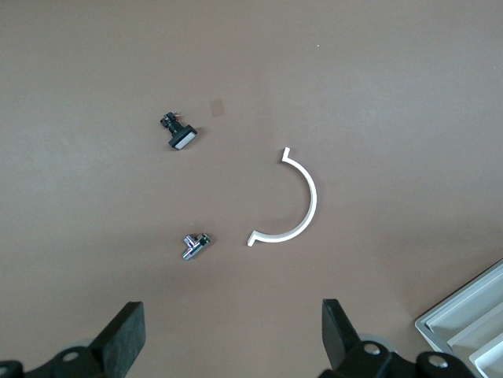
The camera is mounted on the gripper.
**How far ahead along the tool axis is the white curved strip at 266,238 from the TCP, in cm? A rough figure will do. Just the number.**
40

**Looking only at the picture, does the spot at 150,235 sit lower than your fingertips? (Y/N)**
N

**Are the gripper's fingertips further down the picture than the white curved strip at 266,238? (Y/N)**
Y

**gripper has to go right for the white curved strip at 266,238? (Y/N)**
Y

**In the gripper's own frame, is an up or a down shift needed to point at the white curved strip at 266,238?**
down

